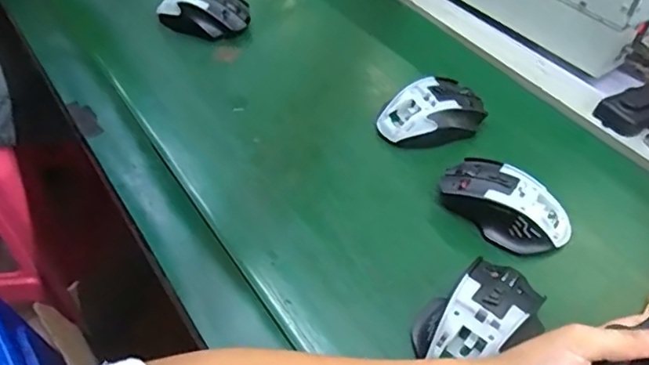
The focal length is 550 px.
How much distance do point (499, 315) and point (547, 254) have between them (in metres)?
0.12

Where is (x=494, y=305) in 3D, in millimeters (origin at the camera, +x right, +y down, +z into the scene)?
(122, 89, 393)

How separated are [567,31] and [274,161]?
38.3cm

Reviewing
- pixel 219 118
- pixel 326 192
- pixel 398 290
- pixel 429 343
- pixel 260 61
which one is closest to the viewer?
pixel 429 343

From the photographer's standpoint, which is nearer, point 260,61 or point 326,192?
point 326,192

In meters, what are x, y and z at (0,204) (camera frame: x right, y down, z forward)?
(-0.597, 0.041, 1.007)

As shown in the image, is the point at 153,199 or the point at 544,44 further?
the point at 544,44

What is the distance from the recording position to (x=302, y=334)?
1.352 feet

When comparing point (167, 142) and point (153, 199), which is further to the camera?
point (167, 142)

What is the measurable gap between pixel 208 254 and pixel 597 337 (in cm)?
28.2

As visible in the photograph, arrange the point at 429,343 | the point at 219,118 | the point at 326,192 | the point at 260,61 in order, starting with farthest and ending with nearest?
the point at 260,61, the point at 219,118, the point at 326,192, the point at 429,343

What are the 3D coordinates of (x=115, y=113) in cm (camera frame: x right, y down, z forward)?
(-21.3, -7.0, 55.7)

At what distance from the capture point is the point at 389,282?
447mm

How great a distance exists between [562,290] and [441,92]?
0.747 ft

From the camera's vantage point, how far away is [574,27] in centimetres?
63.2

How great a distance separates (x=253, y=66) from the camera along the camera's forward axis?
2.090 feet

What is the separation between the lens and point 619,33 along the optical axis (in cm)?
60.0

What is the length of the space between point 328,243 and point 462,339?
0.14 metres

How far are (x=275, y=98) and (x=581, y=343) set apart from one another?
0.39 metres

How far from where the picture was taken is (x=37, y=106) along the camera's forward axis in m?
1.00

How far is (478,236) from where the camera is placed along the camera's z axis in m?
0.49

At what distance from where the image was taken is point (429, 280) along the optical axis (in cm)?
45.0

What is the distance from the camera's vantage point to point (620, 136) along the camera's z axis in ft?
1.89
